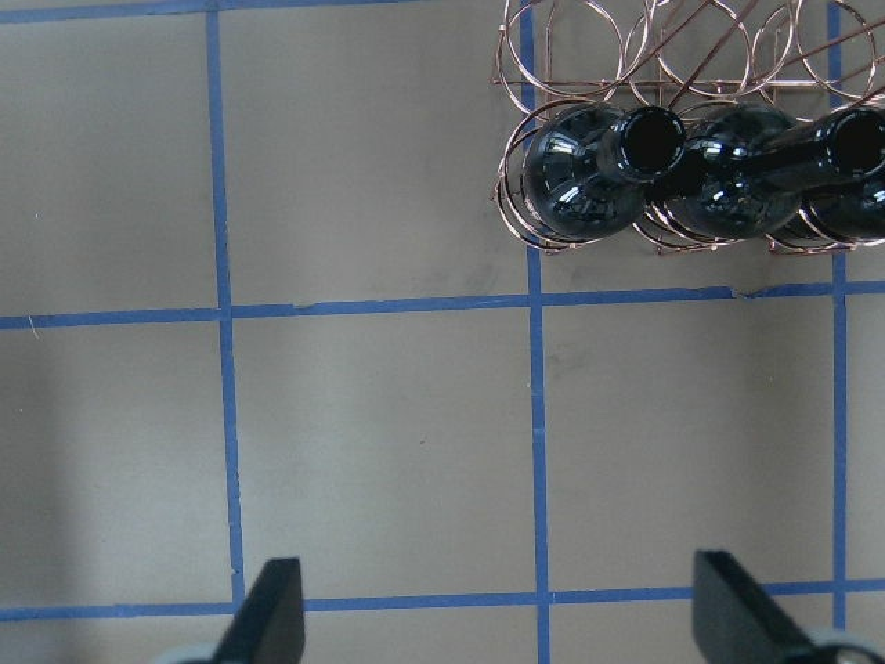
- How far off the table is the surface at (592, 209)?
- ~17.0cm
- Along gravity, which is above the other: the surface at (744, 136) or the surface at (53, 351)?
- the surface at (744, 136)
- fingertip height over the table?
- ~35.0cm
